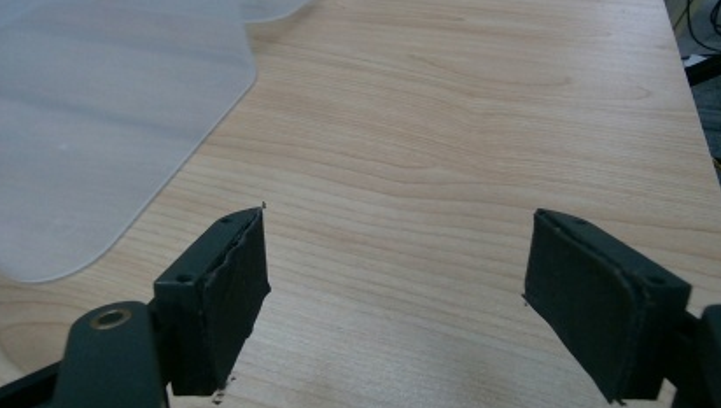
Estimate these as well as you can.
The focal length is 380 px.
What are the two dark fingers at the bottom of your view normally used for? They are normally used for gripping and holding objects.
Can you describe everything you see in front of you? I see a light wood-grain tabletop with a translucent, whitish sheet with rounded corners lying at the upper left. Two dark gripper fingers reach in from the lower left and lower right, with nothing between them. Past the table's right edge there is a dark area with some cables.
From this vantage point, how far off is the brass-ringed pivot bolt located at (x=109, y=319)? Reply in plain English. Its depth is about 2.5 inches.
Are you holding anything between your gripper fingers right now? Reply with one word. No
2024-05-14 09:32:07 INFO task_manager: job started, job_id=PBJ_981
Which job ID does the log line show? The log line shows the job ID PBJ_981.
How much distance lies between pixel (x=543, y=324) and the brass-ringed pivot bolt located at (x=109, y=319), point to point? Reply in plain English. Around 5.2 inches.
